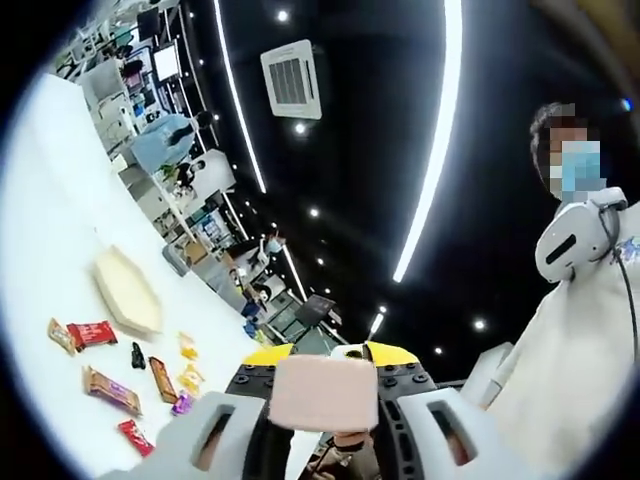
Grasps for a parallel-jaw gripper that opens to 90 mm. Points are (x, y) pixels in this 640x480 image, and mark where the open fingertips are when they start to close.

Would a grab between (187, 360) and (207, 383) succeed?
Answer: No

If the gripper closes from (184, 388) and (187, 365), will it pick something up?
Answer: Yes

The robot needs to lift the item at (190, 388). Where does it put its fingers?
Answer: [[182, 364], [202, 387]]

